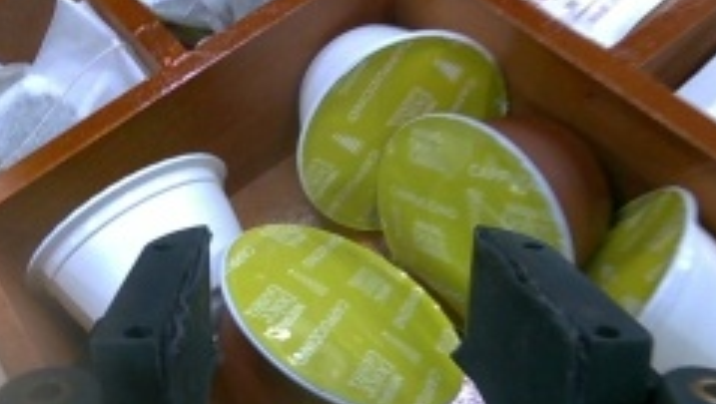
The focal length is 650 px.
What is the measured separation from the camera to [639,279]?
121 millimetres

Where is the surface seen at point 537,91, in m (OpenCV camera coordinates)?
(0.040, -0.025, 0.153)

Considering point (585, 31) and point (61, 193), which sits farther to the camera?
point (585, 31)

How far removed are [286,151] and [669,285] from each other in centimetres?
10.8

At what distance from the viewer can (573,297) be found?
8.0cm

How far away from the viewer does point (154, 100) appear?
0.472 feet

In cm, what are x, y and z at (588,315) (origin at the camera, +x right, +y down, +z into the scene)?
(2.6, 1.3, 7.6)

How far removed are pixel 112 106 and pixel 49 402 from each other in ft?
0.313

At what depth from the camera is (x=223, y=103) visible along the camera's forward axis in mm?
158

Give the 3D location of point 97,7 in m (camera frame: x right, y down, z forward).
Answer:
(-0.067, -0.050, 0.163)

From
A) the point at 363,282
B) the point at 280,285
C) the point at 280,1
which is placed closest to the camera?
the point at 280,285

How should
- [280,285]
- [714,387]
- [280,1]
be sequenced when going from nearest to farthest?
1. [714,387]
2. [280,285]
3. [280,1]

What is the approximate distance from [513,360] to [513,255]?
0.014 m

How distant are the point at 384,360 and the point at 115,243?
5.9 centimetres

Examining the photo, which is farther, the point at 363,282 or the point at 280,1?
the point at 280,1

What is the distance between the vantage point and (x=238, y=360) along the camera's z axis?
11.3 centimetres

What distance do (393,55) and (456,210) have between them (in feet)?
0.121

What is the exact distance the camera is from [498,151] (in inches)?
5.06

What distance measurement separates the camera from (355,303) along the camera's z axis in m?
0.128

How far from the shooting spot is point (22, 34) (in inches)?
6.91

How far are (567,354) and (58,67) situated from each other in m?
0.148

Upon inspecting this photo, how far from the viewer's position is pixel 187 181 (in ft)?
0.447

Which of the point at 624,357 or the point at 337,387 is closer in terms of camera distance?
the point at 624,357
